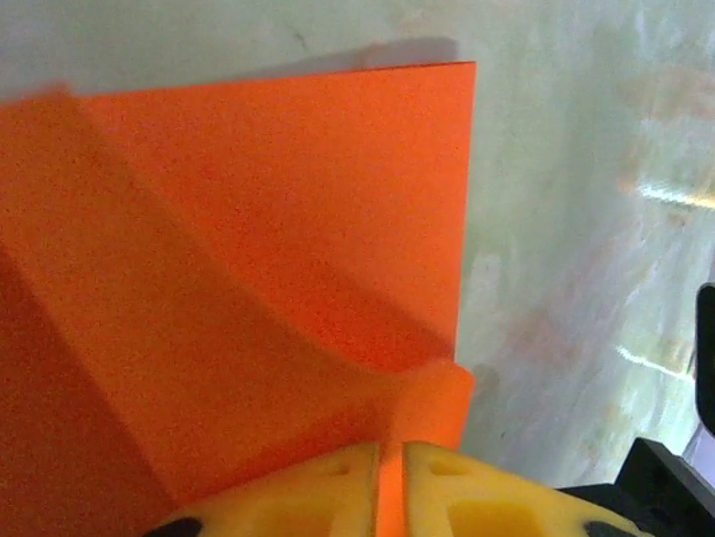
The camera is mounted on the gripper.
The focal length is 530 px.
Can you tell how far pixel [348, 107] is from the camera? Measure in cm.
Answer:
around 7.3cm
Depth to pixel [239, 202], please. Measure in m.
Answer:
around 0.065m
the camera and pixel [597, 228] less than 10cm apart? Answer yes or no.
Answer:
no
